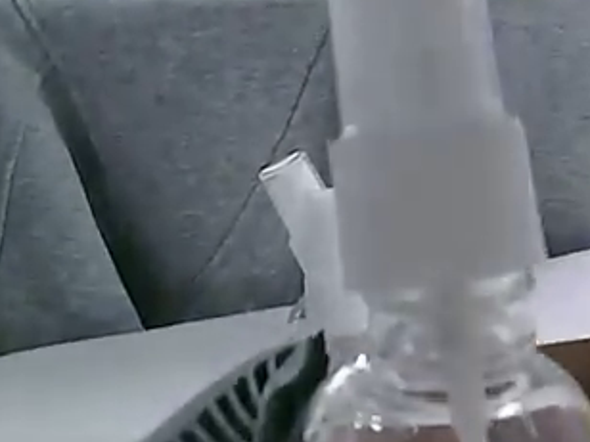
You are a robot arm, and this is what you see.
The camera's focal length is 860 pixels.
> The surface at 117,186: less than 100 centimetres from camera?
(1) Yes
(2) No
1
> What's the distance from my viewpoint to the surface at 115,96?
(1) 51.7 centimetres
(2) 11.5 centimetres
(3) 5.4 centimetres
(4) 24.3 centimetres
1
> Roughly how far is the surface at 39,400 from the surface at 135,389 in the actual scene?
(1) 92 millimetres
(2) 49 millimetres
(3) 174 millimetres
2
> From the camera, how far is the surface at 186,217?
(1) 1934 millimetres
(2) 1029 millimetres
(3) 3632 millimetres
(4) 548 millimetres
4
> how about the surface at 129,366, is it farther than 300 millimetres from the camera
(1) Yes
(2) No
1
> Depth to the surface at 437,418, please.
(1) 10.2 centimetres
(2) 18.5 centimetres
1
